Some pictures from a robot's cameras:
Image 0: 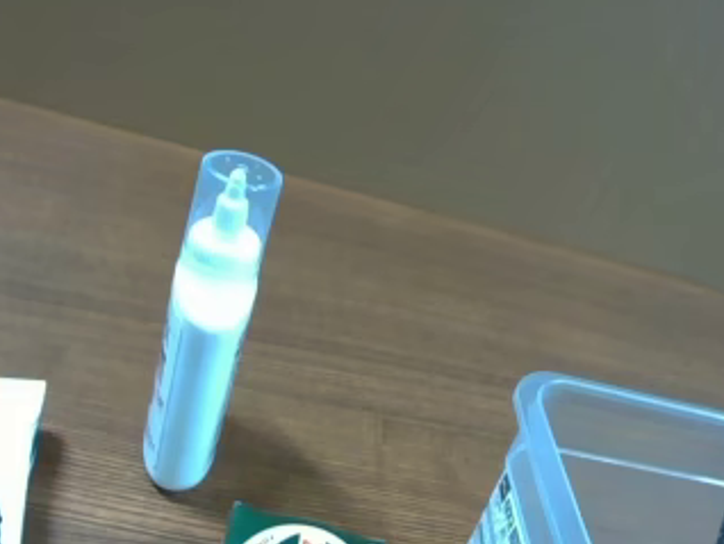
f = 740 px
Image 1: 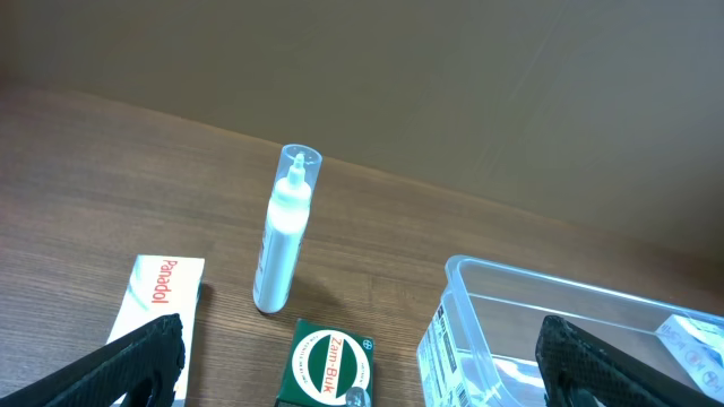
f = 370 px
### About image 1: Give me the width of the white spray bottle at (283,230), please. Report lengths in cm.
2.9 cm

